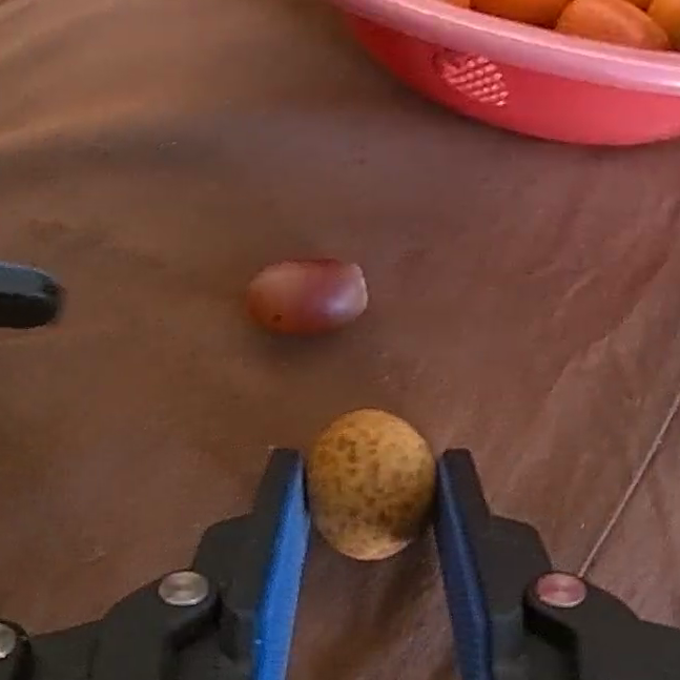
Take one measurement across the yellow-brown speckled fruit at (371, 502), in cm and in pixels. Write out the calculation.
Physical size ≈ 2.7 cm
Edge pixels: (371, 410), (371, 559)
Apparent size = 559 - 410 = 149 px
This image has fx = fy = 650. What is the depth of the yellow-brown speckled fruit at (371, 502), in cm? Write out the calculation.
Depth = focal length * physical size / apparent size = 650 * 2.7 / 149 = 11.8 cm
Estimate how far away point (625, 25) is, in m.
0.161
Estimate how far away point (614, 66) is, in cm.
11.0
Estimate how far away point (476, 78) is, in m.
0.145
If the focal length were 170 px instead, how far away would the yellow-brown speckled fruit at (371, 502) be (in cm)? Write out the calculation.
Depth = focal length * physical size / apparent size = 170 * 2.7 / 149 = 3.1 cm
